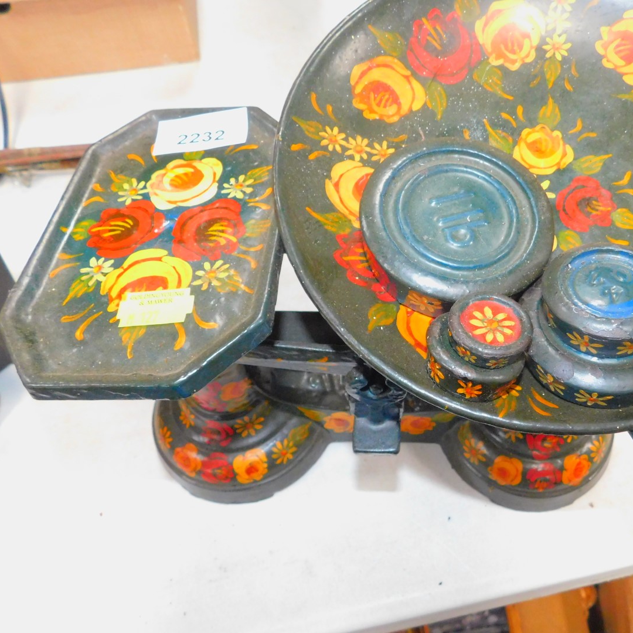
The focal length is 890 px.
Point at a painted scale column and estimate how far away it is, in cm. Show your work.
Location: (234, 441)
Endpoints: (153, 429), (320, 452)
Size in pixels = √((320 − 153)² + (452 − 429)²) = 169 px
Actual size ≈ 8.4 cm
Depth = focal length × actual size / size in pixels = 890 × 8.4 / 169 = 44.2 cm
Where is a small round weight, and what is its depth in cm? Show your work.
Location: (456, 221)
Endpoints: (361, 206), (552, 236)
Size in pixels = √((552 − 361)² + (236 − 206)²) = 193 px
Actual size ≈ 7.7 cm
Depth = focal length × actual size / size in pixels = 890 × 7.7 / 193 = 35.5 cm
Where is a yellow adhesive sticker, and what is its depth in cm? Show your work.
Location: (155, 307)
Endpoints: (115, 314), (194, 300)
Size in pixels = √((194 − 115)² + (314 − 300)²) = 80 px
Actual size ≈ 3.3 cm
Depth = focal length × actual size / size in pixels = 890 × 3.3 / 80 = 36.7 cm
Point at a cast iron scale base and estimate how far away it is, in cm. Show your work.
Location: (346, 407)
Endpoints: (157, 404), (606, 458)
Size in pixels = √((606 − 157)² + (458 − 404)²) = 452 px
Actual size ≈ 22.3 cm
Depth = focal length × actual size / size in pixels = 890 × 22.3 / 452 = 43.9 cm
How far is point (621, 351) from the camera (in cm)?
32.3
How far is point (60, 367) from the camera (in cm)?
35.1
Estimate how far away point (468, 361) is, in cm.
31.6
